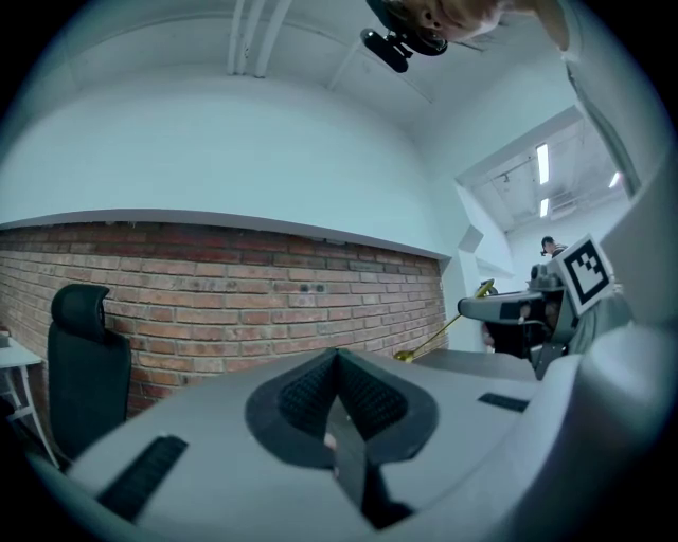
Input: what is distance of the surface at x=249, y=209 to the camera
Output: 497 mm
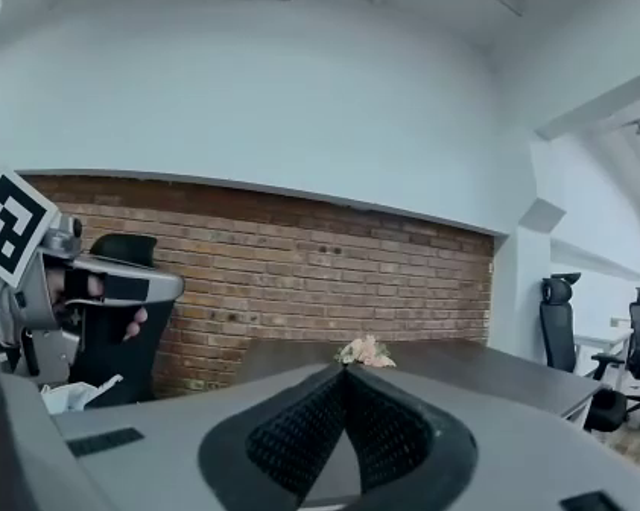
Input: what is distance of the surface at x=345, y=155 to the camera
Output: 994 mm
